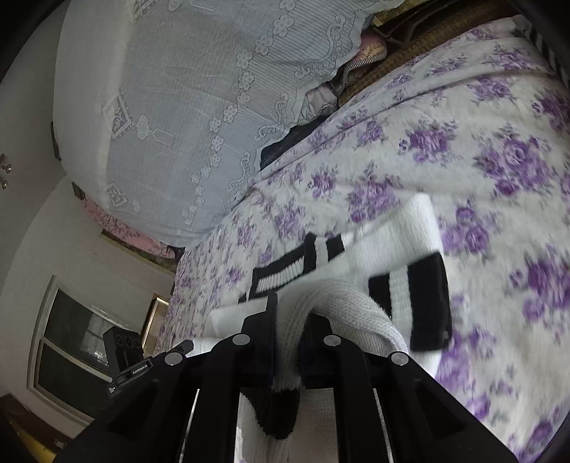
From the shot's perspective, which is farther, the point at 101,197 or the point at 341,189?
the point at 101,197

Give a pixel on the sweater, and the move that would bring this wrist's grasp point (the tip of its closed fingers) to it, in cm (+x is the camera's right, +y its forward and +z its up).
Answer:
(392,246), offset (8.0, 2.5, 3.3)

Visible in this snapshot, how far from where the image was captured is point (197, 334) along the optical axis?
18.73 inches

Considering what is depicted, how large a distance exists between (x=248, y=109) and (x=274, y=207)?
0.29 m

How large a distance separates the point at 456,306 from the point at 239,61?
21.48 inches

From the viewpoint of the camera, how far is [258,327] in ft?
0.30

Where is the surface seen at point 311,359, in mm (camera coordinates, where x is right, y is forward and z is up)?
(10, 76, -45)

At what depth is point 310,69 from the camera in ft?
1.11

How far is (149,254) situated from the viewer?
1644 millimetres

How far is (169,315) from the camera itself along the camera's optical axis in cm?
97.4

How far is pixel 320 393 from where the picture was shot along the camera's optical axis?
0.323 ft

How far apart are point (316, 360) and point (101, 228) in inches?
82.44

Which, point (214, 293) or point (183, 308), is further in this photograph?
point (183, 308)

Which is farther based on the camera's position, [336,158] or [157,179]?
[157,179]

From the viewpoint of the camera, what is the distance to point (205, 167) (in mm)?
652

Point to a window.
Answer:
(74,346)

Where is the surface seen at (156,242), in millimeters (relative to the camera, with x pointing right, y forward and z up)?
(-863, 1285, -4)

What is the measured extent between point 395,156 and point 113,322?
2118 mm

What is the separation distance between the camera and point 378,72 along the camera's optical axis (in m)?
0.30
